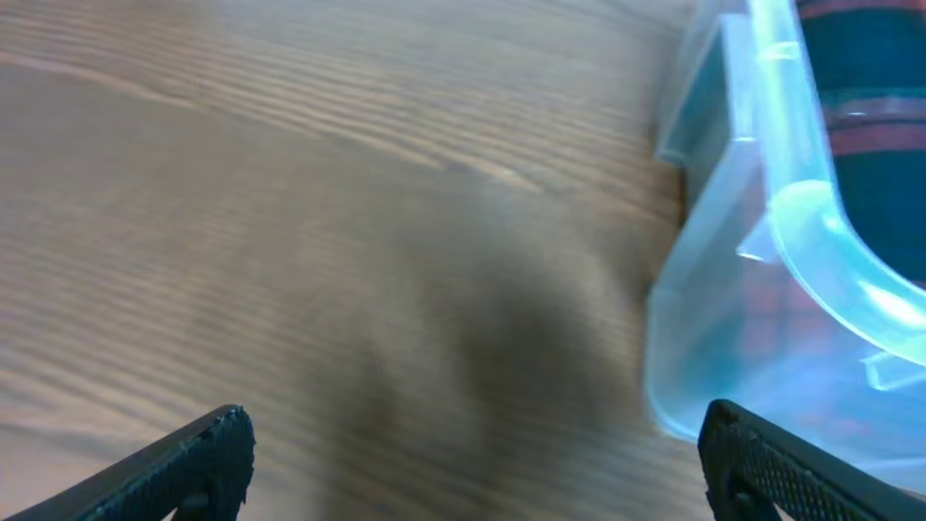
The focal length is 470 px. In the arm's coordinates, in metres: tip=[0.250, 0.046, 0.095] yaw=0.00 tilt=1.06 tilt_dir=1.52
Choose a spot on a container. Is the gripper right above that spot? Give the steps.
Container: pixel (760, 243)
Spot straight below the gripper: (437, 500)
Offset right in the picture: about 0.071 m
Offset up in the picture: about 0.042 m
Picture right, in the arm's axes = (cos(yaw), sin(yaw)) = (cos(0.00), sin(0.00)) = (1.000, 0.000)
Picture up, in the arm's axes = (-sin(yaw), cos(yaw)) = (0.000, 1.000)
Move = offset right * picture right + offset up * picture up = 0.071 * (1.000, 0.000) + 0.042 * (0.000, 1.000) = (0.071, 0.042) m
Goal = tip + move = (0.250, 0.046) + (0.071, 0.042) = (0.321, 0.088) m
Distance to move = sqrt(0.071^2 + 0.042^2) = 0.082 m
Lined up (within 0.02 m)? 0.082 >= 0.02, so no
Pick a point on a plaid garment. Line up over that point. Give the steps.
Plaid garment: pixel (870, 67)
Spot straight below the gripper: (437, 500)
Offset right in the picture: about 0.162 m
Offset up in the picture: about 0.144 m
Picture right, in the arm's axes = (cos(yaw), sin(yaw)) = (cos(0.00), sin(0.00)) = (1.000, 0.000)
Picture up, in the arm's axes = (-sin(yaw), cos(yaw)) = (0.000, 1.000)
Move = offset right * picture right + offset up * picture up = 0.162 * (1.000, 0.000) + 0.144 * (0.000, 1.000) = (0.162, 0.144) m
Goal = tip + move = (0.250, 0.046) + (0.162, 0.144) = (0.412, 0.190) m
Distance to move = sqrt(0.162^2 + 0.144^2) = 0.217 m
Already lined up (within 0.02 m)? 0.217 >= 0.02, so no
